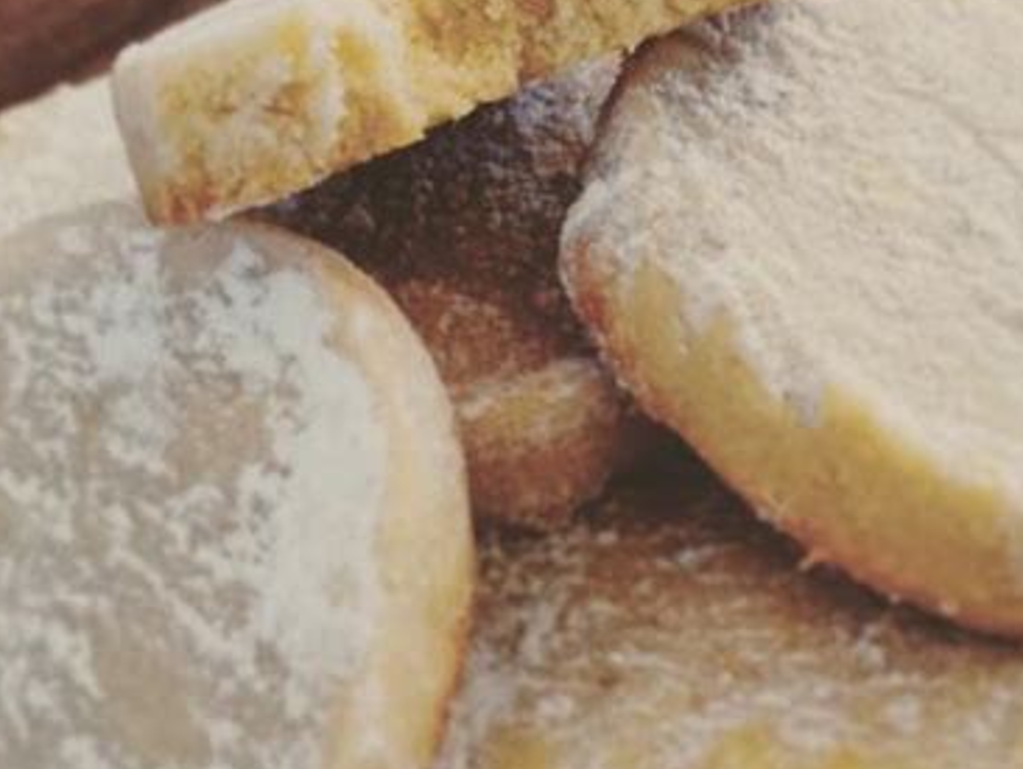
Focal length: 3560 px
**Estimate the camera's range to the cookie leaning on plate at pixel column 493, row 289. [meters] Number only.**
0.270

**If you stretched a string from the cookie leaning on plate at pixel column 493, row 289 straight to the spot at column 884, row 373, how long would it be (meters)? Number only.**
0.037

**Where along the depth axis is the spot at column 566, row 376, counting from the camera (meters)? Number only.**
0.259

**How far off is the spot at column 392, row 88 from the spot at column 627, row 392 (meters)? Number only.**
0.028

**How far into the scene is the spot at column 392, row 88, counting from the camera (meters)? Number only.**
0.253

